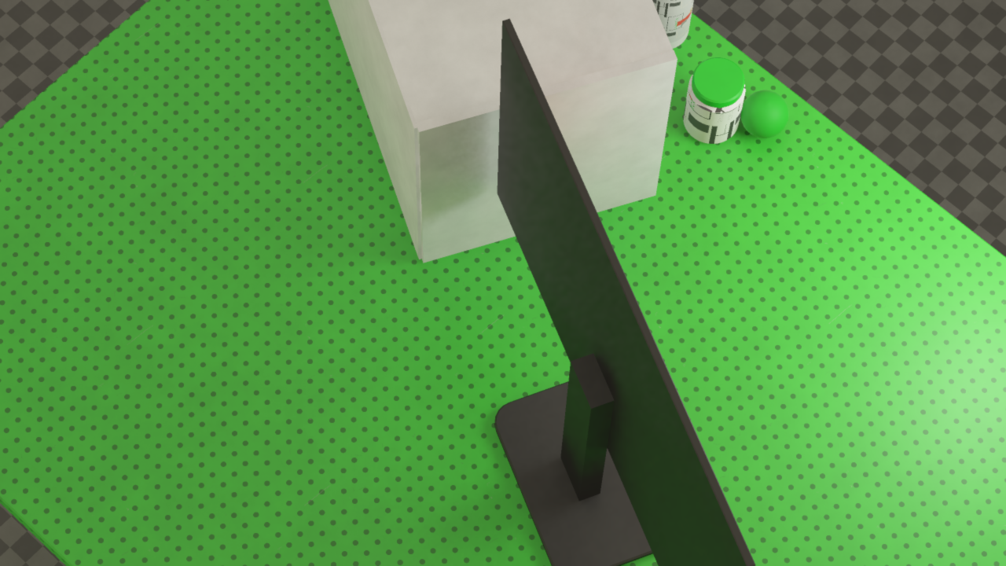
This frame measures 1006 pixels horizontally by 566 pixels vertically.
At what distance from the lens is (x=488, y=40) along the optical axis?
2.567 metres

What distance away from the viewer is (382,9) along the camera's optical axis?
8.468ft

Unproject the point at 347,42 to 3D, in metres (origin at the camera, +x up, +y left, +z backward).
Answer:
(0.284, 0.184, -2.879)

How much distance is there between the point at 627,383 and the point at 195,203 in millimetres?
704

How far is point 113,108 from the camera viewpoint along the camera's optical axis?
2.882m

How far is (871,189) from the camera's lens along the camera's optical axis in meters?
2.853

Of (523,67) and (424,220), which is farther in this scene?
(424,220)

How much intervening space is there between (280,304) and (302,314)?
0.029 metres

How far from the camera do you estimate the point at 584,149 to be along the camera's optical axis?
105.46 inches

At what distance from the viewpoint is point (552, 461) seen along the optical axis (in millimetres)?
2692

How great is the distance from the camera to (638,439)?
7.833 ft

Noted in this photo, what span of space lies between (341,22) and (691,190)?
0.459m

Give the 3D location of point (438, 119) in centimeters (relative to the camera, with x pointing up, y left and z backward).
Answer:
(16.9, 6.7, -252.5)

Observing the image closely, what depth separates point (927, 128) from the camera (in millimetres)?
3831

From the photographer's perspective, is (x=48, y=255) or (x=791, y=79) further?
(x=791, y=79)

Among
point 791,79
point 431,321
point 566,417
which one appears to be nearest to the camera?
point 566,417

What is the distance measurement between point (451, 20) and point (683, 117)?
415 millimetres
